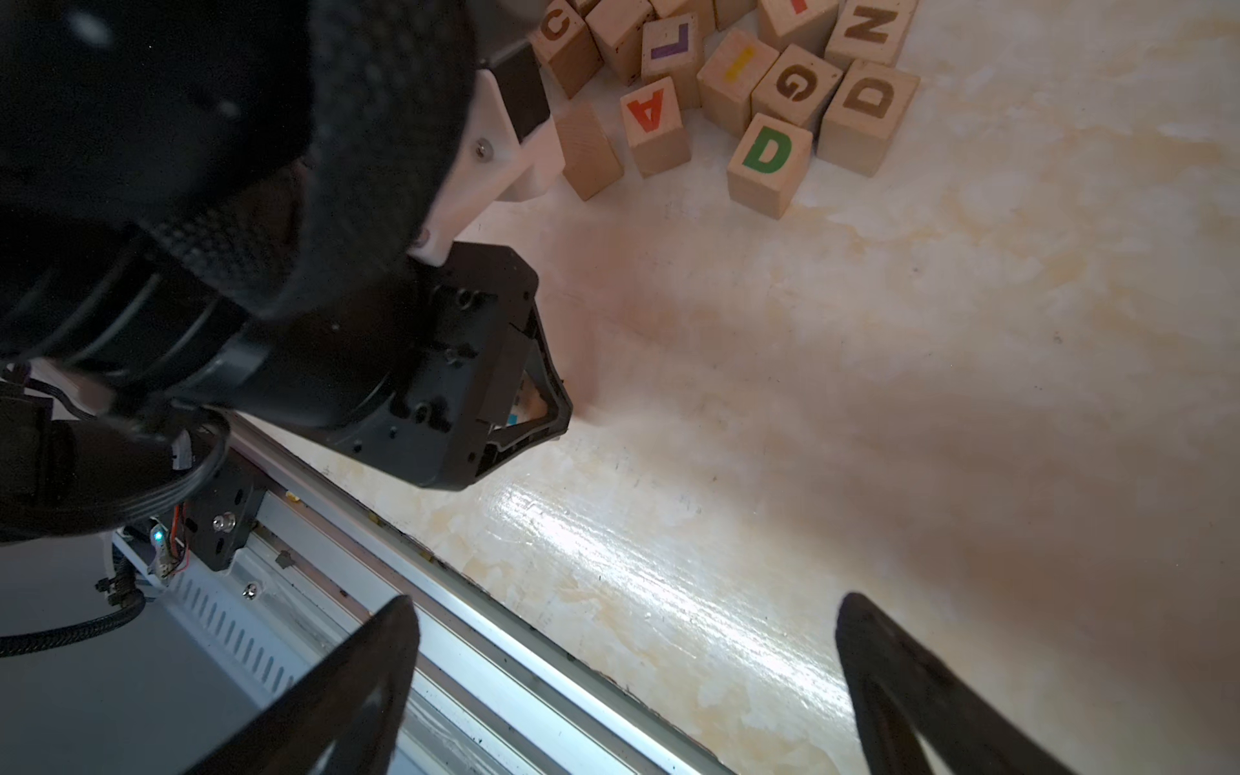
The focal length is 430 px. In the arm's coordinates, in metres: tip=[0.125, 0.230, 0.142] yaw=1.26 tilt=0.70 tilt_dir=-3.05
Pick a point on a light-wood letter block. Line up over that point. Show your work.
Light-wood letter block: pixel (863, 117)
Spot straight below the gripper: (703, 533)
Error right in the picture ≈ 0.080 m
Error up in the picture ≈ 0.174 m
Picture right, in the arm's axes = (cos(yaw), sin(yaw)) = (cos(1.26), sin(1.26)) = (0.306, 0.952)
Picture up, in the arm's axes = (-sin(yaw), cos(yaw)) = (-0.952, 0.306)
Move = error right * picture right + error up * picture up = 0.080 * (0.306, 0.952) + 0.174 * (-0.952, 0.306) = (-0.141, 0.129) m
New position = tip + move = (0.125, 0.230) + (-0.141, 0.129) = (-0.016, 0.359) m
Distance to move = sqrt((-0.141)^2 + 0.129^2) = 0.191 m
Lined up before the move (within 0.02 m)? 0.191 >= 0.02, so no
